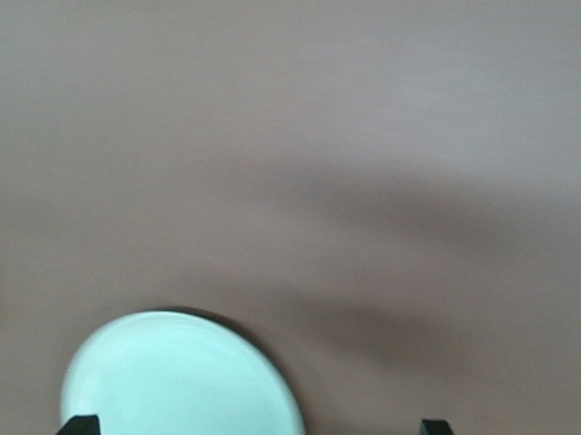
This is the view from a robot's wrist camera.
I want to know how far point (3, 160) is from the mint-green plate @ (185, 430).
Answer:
27 cm
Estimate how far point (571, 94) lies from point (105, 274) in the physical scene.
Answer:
36 cm
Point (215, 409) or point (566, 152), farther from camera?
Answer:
point (215, 409)
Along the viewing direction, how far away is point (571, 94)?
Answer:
33 cm
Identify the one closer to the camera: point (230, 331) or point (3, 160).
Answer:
point (230, 331)
